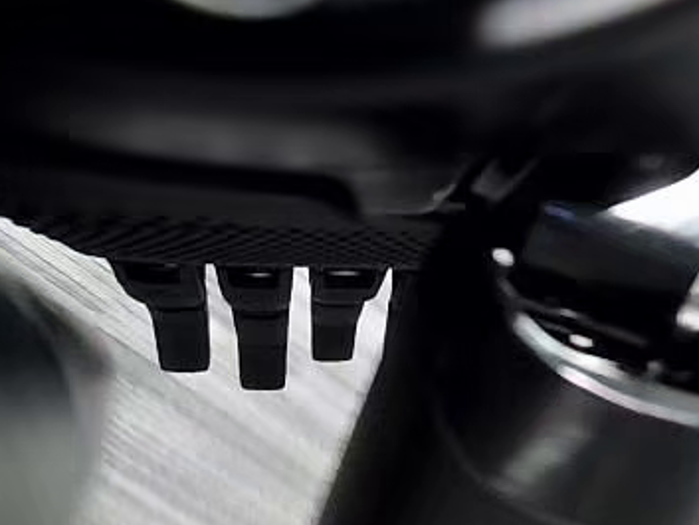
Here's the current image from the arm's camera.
Depth of the spot at <690, 490> from the viewer?
A: 3 cm B: 6 cm C: 4 cm
B
Depth of the spot at <638, 478> from the viewer?
A: 6 cm B: 4 cm
A
Depth of the spot at <557, 472> from the viewer?
A: 6 cm B: 3 cm
A
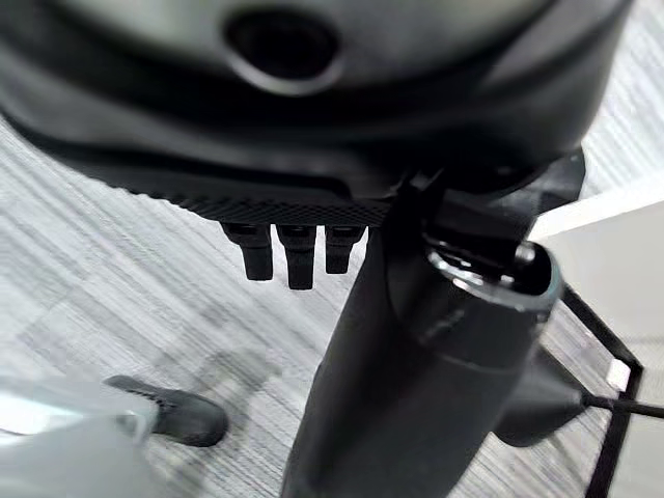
Depth of the spot at <452, 455> from the viewer?
A: 7 cm B: 12 cm
A
Depth of the spot at <517, 89> from the viewer?
A: 16 cm B: 5 cm C: 9 cm
B
Depth of the spot at <513, 359> from the viewer?
A: 6 cm B: 4 cm
A
